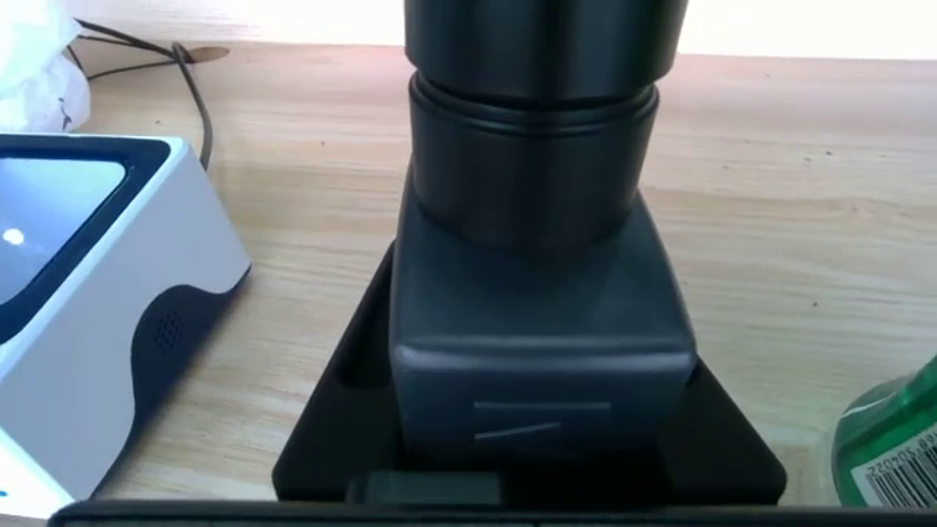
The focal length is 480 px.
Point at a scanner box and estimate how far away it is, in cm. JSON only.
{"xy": [88, 278], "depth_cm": 13.8}
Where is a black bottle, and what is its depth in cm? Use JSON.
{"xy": [529, 293], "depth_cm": 6.5}
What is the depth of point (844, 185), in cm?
26.2
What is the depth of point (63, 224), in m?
0.156
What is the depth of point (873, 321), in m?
0.195
